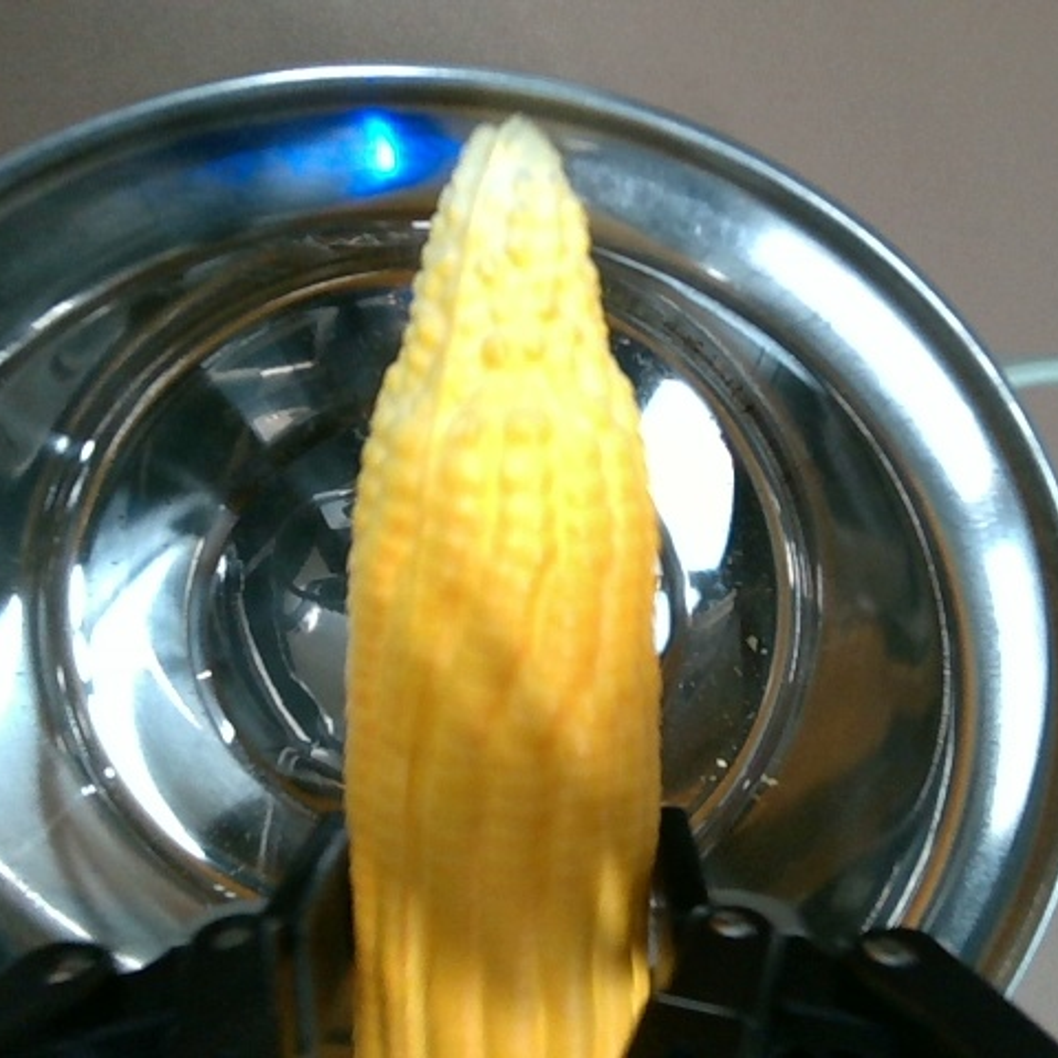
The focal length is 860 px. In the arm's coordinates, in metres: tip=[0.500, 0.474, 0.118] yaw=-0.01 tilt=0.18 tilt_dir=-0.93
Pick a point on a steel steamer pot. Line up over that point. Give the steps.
Steel steamer pot: pixel (124, 347)
Where the gripper would land: (506, 842)
Error right in the image ≈ -0.070 m
Error up in the image ≈ 0.093 m
Image right, in the arm's axes = (cos(yaw), sin(yaw)) = (cos(-0.01), sin(-0.01)) = (1.000, -0.010)
Image up, in the arm's axes = (-sin(yaw), cos(yaw)) = (0.010, 1.000)
Move = error right × image right + error up × image up = -0.070 × (1.000, -0.010) + 0.093 × (0.010, 1.000) = (-0.069, 0.094) m
Goal = tip + move = (0.500, 0.474) + (-0.069, 0.094) = (0.431, 0.568) m
Distance to move = √((-0.069)² + 0.094²) = 0.117 m
Lined up before the move (within 0.02 m)? 0.117 ≥ 0.02, so no
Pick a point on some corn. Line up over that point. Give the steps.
Corn: pixel (501, 776)
Where the gripper would land: (506, 842)
Error right in the image ≈ -0.002 m
Error up in the image ≈ 0.036 m
Image right, in the arm's axes = (cos(yaw), sin(yaw)) = (cos(-0.01), sin(-0.01)) = (1.000, -0.010)
Image up, in the arm's axes = (-sin(yaw), cos(yaw)) = (0.010, 1.000)
Move = error right × image right + error up × image up = -0.002 × (1.000, -0.010) + 0.036 × (0.010, 1.000) = (-0.002, 0.036) m
Goal = tip + move = (0.500, 0.474) + (-0.002, 0.036) = (0.498, 0.510) m
Distance to move = √((-0.002)² + 0.036²) = 0.036 m
Lined up before the move (within 0.02 m)? 0.036 ≥ 0.02, so no
